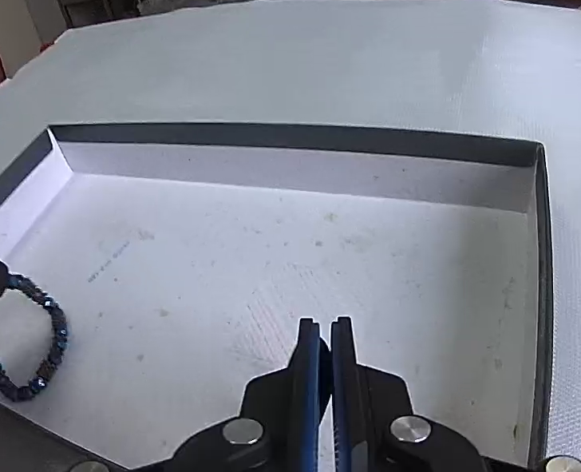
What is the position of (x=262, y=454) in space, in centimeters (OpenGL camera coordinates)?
(-0.5, -3.6, -7.6)

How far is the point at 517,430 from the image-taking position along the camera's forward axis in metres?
0.14

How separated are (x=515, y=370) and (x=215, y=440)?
12.9cm

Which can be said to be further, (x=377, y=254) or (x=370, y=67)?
(x=370, y=67)

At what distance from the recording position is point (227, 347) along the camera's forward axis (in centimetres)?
19.7

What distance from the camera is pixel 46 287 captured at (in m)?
0.24

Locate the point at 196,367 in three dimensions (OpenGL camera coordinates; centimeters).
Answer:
(-3.8, -5.3, -19.2)

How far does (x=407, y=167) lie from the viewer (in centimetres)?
22.3

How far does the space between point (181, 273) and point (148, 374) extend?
0.181 ft

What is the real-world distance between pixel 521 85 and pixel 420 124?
0.281 ft

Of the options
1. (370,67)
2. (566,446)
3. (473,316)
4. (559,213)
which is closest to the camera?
(566,446)

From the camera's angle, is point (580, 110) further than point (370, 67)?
No

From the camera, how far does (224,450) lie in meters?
0.07

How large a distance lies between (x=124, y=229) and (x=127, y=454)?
132mm

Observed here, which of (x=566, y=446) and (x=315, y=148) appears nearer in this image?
(x=566, y=446)

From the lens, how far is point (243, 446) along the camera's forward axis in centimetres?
7.5

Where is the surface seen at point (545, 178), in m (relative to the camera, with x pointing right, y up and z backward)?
(0.100, 0.022, -0.174)

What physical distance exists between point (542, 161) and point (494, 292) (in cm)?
5.8

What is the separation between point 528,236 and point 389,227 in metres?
0.07

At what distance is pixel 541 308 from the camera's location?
14.5 centimetres

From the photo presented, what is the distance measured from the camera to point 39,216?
11.48 inches

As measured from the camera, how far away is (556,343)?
0.17 metres

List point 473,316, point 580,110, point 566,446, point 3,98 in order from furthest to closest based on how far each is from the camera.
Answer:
1. point 3,98
2. point 580,110
3. point 473,316
4. point 566,446
